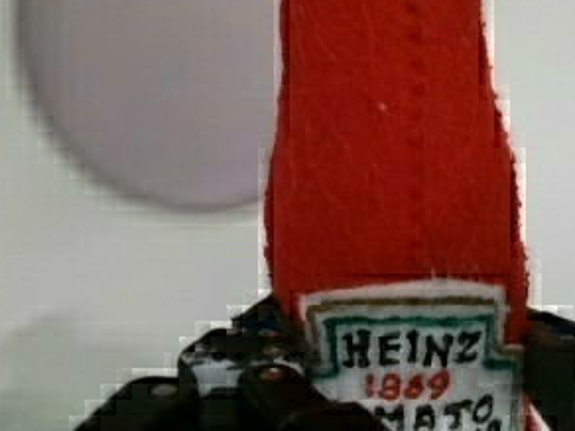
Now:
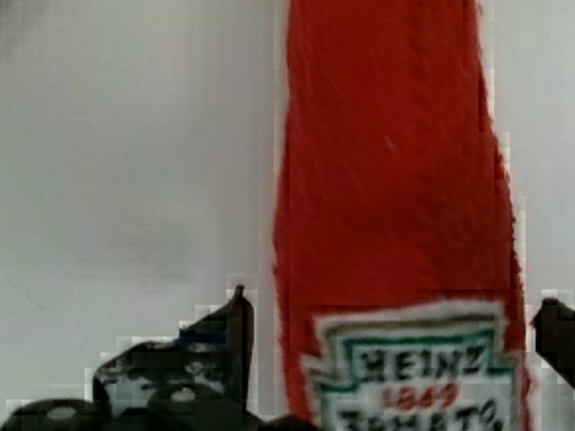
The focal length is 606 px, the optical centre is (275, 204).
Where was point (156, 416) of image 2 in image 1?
on the gripper
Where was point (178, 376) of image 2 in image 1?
on the gripper
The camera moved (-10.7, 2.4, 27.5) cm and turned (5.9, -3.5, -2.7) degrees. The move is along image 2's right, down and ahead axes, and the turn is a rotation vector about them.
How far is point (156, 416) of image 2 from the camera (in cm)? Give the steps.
Same point in image 1: it moves with the camera, so can't triangulate
Depth by eye ≈ 10.1 cm
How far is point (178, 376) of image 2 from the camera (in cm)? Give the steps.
Same point in image 1: it moves with the camera, so can't triangulate
Depth by eye ≈ 11.4 cm
